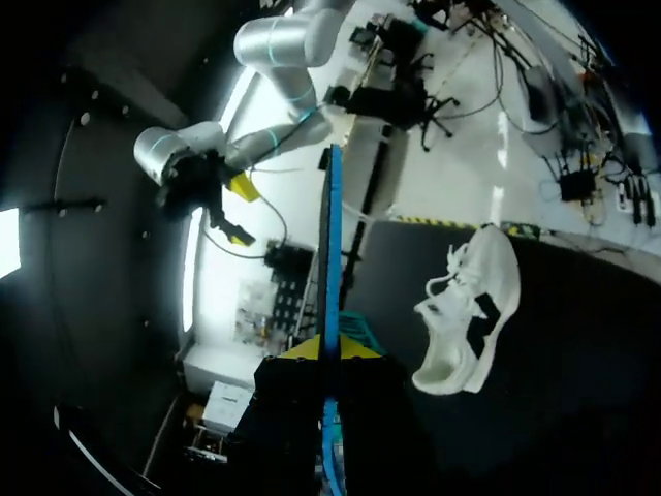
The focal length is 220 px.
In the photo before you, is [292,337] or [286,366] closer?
[286,366]

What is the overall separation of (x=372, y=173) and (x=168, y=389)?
16.952ft

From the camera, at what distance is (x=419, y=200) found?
6.420 ft

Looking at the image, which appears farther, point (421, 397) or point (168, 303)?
point (168, 303)

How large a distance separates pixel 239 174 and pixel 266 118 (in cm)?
328.0

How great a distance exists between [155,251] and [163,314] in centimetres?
105.1

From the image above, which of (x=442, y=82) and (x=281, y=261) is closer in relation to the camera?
(x=442, y=82)

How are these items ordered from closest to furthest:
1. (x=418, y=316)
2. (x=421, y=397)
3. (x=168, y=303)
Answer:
(x=421, y=397) → (x=418, y=316) → (x=168, y=303)

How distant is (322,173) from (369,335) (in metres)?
2.692

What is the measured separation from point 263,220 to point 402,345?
9.423 feet

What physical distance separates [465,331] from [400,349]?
0.315m

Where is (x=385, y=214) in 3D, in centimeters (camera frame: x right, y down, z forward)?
(69.5, -50.1, 270.0)

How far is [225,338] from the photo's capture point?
338.1cm

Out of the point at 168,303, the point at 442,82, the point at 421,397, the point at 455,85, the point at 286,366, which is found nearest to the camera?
the point at 286,366

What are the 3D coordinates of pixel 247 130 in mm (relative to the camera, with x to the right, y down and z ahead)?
(-1273, -1865, 2759)

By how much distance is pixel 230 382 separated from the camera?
9.478 feet

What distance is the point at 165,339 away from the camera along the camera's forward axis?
109.34 inches

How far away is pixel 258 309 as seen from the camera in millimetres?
3089

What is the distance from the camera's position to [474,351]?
0.242m

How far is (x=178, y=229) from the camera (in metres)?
2.556

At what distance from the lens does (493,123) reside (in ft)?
3.372

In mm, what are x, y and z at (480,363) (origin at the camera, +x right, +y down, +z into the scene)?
(230, 169, 247)

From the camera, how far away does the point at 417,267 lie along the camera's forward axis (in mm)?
553
